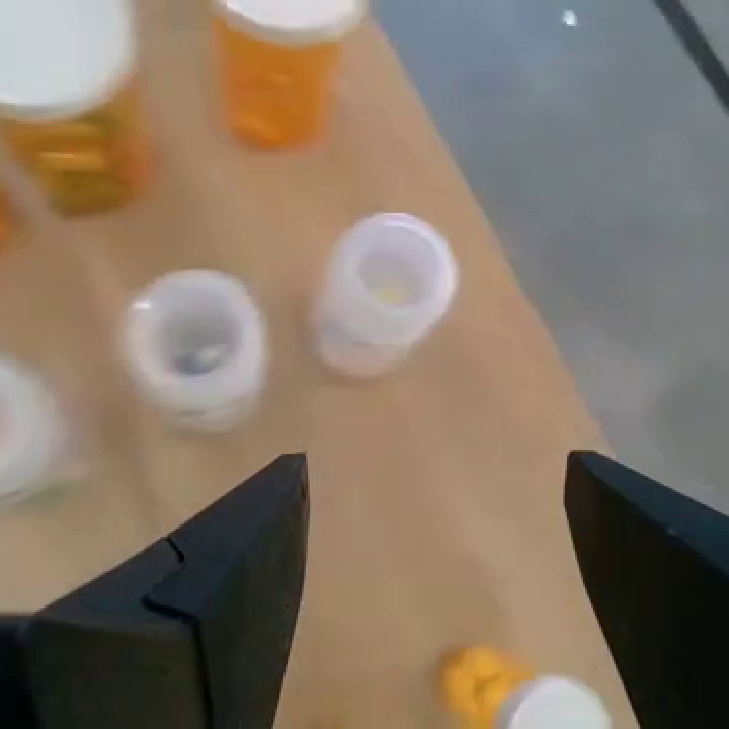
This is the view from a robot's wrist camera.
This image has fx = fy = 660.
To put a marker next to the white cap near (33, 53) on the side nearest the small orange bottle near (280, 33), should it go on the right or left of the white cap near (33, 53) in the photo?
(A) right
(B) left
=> (A)
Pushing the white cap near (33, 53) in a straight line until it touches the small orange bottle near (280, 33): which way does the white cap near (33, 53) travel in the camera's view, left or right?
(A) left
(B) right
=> (B)
